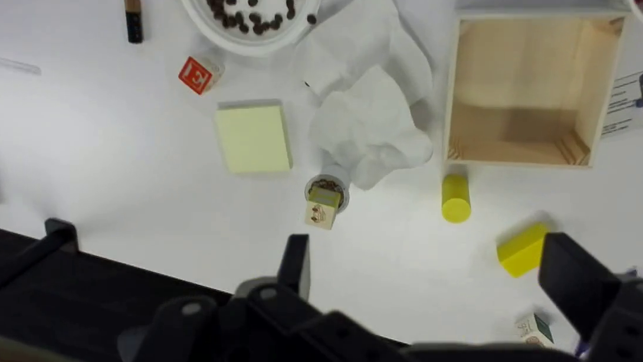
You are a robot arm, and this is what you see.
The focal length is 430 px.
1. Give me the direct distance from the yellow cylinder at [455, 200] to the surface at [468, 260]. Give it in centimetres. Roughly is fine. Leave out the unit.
13
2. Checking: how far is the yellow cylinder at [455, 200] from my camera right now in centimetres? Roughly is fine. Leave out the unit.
42
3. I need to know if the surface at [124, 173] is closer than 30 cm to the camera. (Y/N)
N
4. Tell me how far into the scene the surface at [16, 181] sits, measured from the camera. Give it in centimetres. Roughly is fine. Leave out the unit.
63
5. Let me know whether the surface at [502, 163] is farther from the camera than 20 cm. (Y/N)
Y
